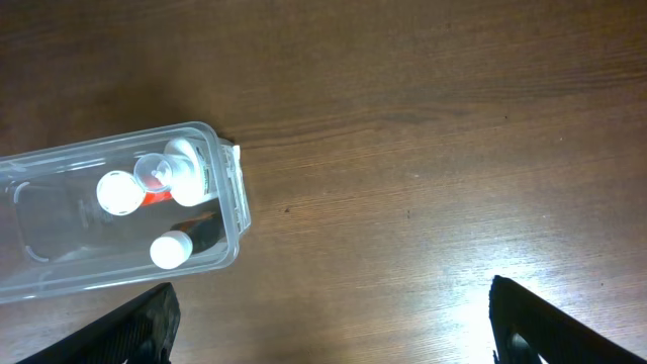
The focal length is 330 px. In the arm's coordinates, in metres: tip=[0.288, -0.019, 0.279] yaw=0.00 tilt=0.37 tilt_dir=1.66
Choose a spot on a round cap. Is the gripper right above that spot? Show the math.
Round cap: pixel (119, 192)
Spot straight below the gripper: (330, 196)
Gap right in the picture ≈ -0.160 m
Gap up in the picture ≈ 0.016 m
Picture right, in the arm's axes = (cos(yaw), sin(yaw)) = (cos(0.00), sin(0.00)) = (1.000, 0.000)
Picture up, in the arm's axes = (-sin(yaw), cos(yaw)) = (0.000, 1.000)
Move = gap right × picture right + gap up × picture up = -0.160 × (1.000, 0.000) + 0.016 × (0.000, 1.000) = (-0.160, 0.016) m
Target = tip + move = (0.288, -0.019) + (-0.160, 0.016) = (0.128, -0.003) m
Length of the move = √((-0.160)² + 0.016²) = 0.161 m
Lined up (within 0.02 m)? 0.161 ≥ 0.02, so no
